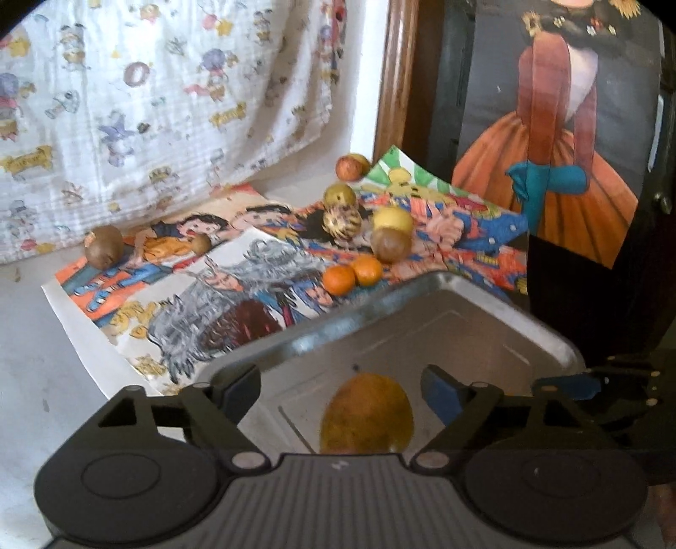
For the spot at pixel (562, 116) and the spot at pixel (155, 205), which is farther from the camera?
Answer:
spot at pixel (562, 116)
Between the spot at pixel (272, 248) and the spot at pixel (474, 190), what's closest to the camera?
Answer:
spot at pixel (272, 248)
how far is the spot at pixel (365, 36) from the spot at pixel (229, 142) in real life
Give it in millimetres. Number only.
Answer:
511
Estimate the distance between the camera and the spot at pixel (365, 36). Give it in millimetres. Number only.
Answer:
602
